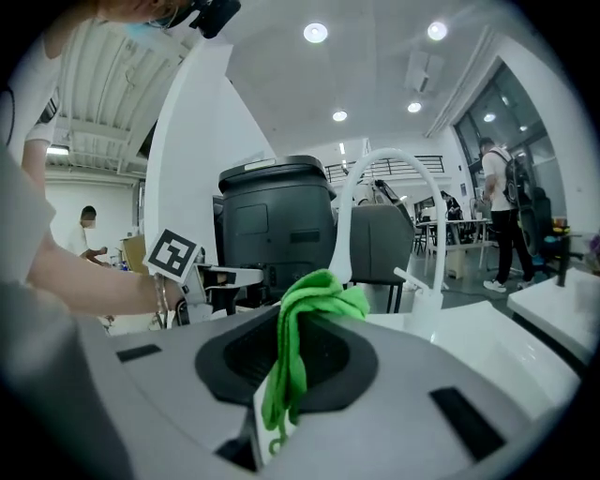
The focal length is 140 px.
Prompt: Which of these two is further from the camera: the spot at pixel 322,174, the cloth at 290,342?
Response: The spot at pixel 322,174 is further away.

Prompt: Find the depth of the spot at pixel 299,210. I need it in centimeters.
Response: About 56.0 cm.

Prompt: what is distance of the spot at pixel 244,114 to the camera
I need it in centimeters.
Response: Its depth is about 209.9 cm.

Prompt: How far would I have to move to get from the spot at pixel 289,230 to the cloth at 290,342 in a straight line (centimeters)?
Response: It comes to 48.5 cm.

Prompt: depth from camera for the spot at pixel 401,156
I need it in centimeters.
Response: Around 15.6 cm.

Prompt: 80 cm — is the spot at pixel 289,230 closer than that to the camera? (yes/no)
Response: yes

